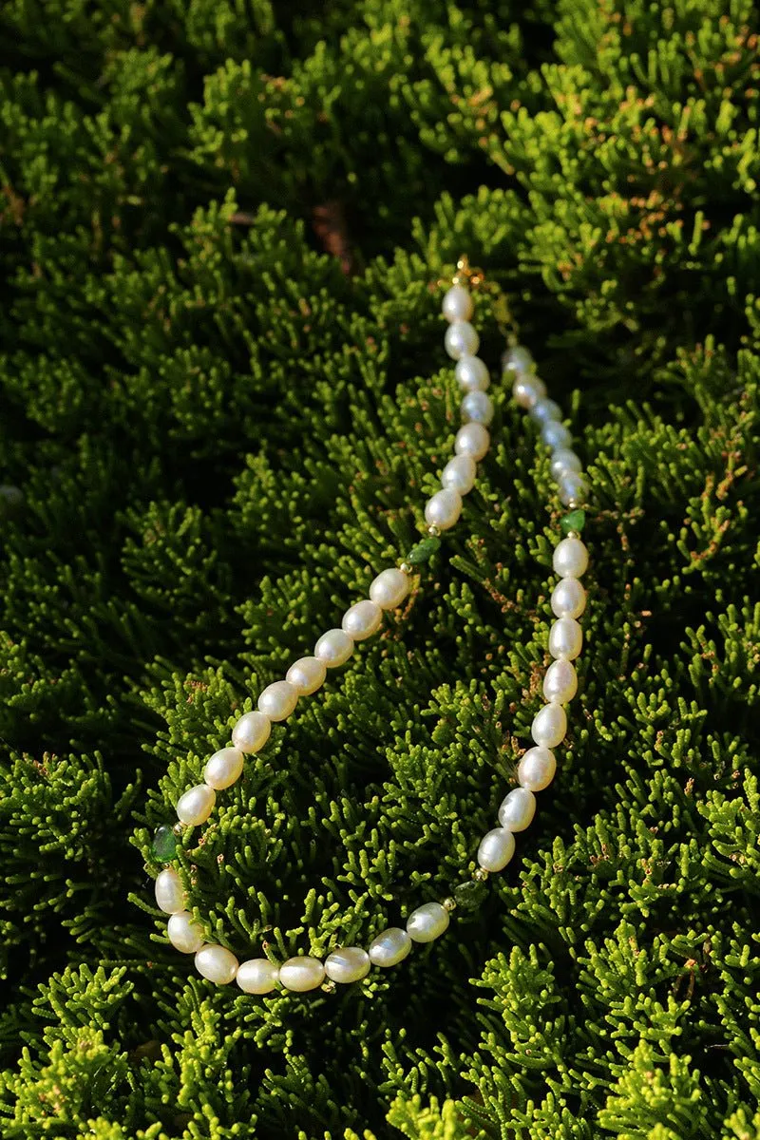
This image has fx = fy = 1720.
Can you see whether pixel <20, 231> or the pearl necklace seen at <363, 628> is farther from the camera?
pixel <20, 231>
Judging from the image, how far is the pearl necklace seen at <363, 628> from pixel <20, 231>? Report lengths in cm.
15.2
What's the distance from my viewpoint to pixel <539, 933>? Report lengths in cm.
34.6
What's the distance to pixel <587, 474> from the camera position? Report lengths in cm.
39.4
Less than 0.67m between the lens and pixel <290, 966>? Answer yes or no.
Yes.
